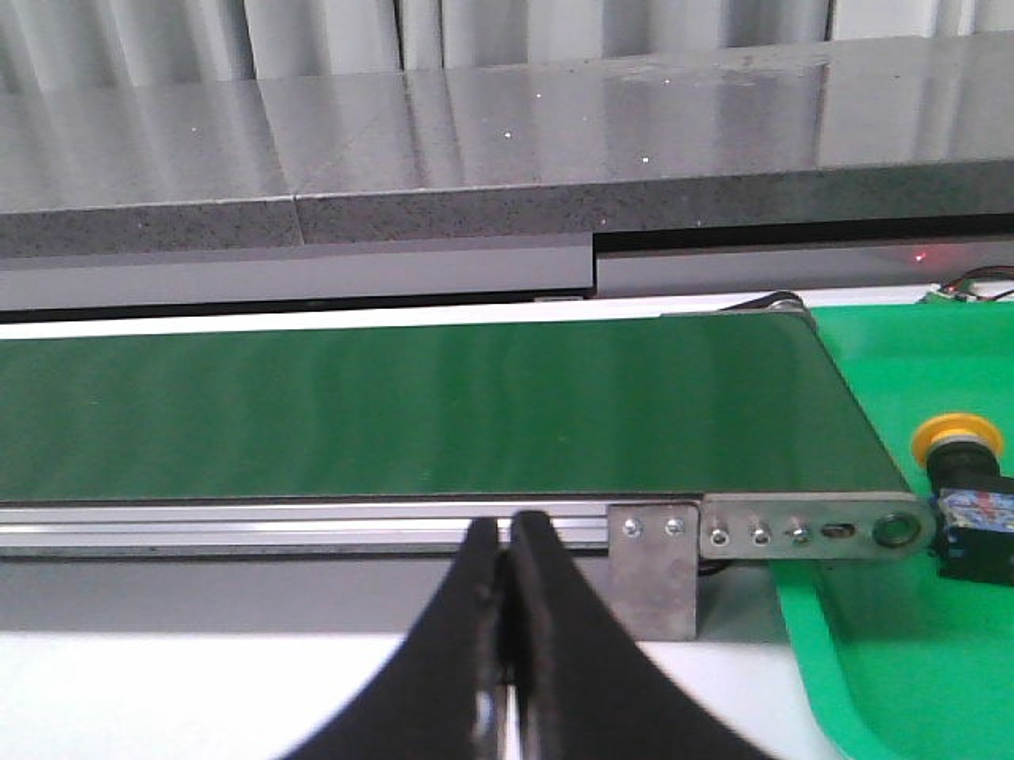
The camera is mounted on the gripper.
Prompt: If the round yellow-orange cap seen at (959, 423) were slid sideways to the nearer side edge of the photo, which edge would it reach, left or right?
Response: right

Prompt: With the camera looking straight north, which compass direction, east or west, leads from the round yellow-orange cap seen at (959, 423) toward the metal bracket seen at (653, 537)?
Response: west

